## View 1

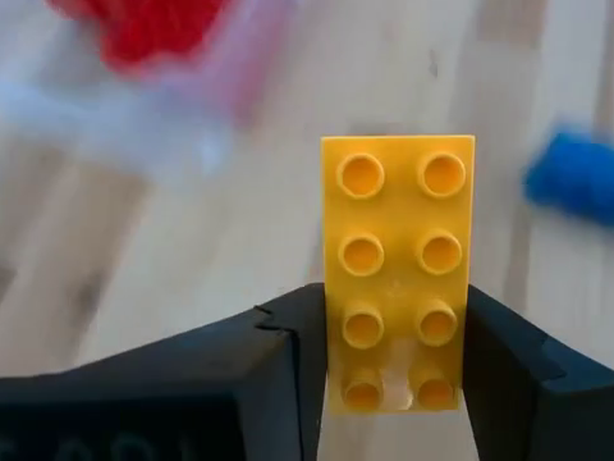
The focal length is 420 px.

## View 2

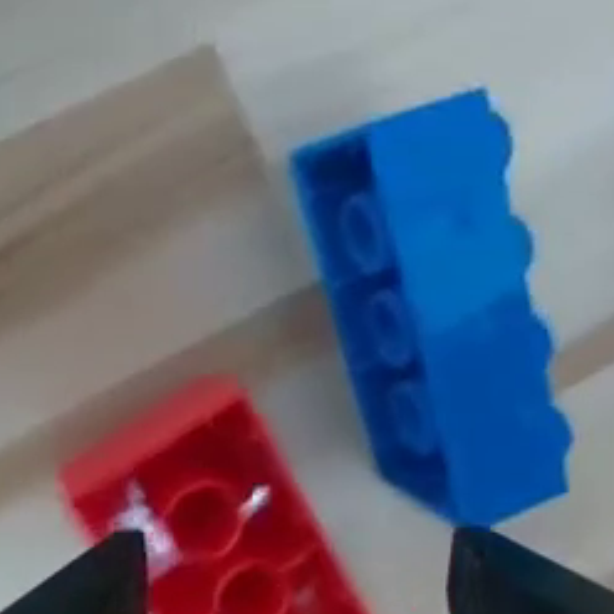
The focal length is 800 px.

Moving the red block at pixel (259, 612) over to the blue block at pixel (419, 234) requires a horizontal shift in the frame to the right.
